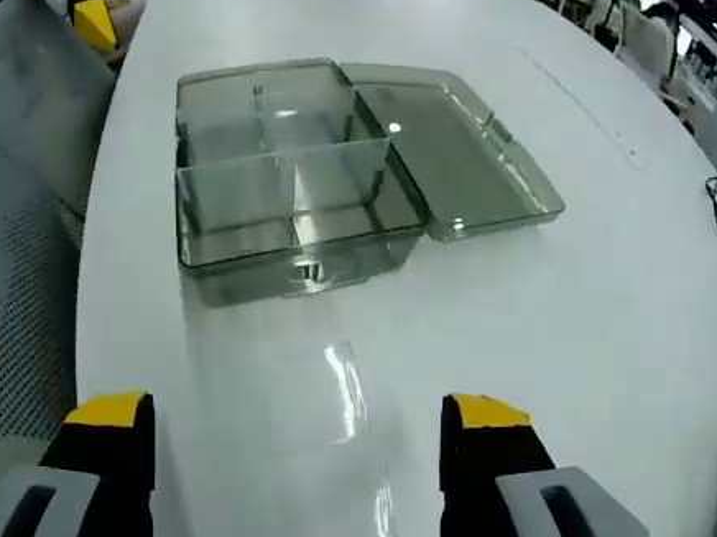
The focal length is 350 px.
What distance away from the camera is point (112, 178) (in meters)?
0.198

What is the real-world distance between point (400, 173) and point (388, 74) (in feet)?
0.422

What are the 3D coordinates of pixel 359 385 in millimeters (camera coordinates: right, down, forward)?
(2, 57, 163)

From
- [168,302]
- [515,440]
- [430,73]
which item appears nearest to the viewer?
[515,440]

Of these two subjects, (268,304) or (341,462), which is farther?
(268,304)

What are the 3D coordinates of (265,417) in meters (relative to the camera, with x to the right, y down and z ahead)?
(-0.041, 0.071, 0.147)

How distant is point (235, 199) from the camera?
0.175m

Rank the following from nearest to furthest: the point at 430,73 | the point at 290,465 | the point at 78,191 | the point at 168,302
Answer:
the point at 290,465 < the point at 168,302 < the point at 78,191 < the point at 430,73

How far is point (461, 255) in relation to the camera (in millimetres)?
212

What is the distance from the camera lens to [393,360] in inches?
6.79

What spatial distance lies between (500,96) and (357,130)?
8.73 inches

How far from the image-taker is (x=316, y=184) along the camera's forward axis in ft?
0.619

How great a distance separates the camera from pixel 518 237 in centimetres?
22.8

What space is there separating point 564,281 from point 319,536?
21.5cm

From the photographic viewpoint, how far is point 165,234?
184 millimetres

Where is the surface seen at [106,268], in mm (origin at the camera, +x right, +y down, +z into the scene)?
(-147, 2, 166)

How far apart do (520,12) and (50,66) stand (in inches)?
36.88

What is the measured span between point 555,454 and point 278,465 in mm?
153

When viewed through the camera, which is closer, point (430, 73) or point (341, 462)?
point (341, 462)

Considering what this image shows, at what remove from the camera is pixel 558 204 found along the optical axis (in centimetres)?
20.8

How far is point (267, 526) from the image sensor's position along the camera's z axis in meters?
0.122

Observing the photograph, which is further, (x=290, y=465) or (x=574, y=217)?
(x=574, y=217)

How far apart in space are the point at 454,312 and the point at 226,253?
0.133 meters
